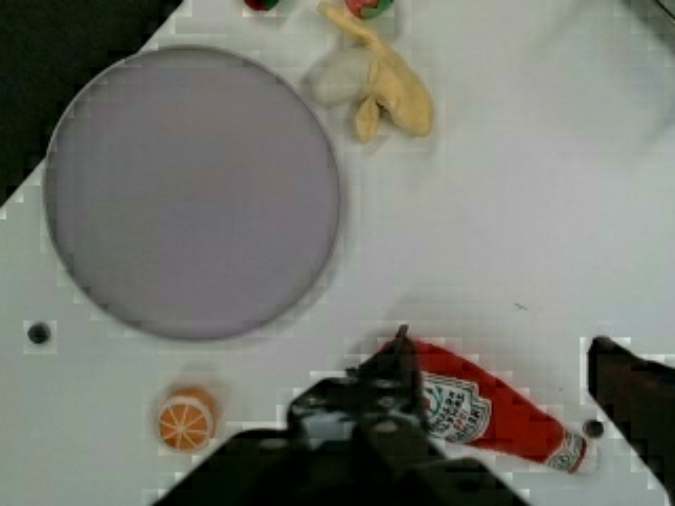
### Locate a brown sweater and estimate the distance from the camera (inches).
I don't see a brown sweater.

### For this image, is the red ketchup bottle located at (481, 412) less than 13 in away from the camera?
Nope

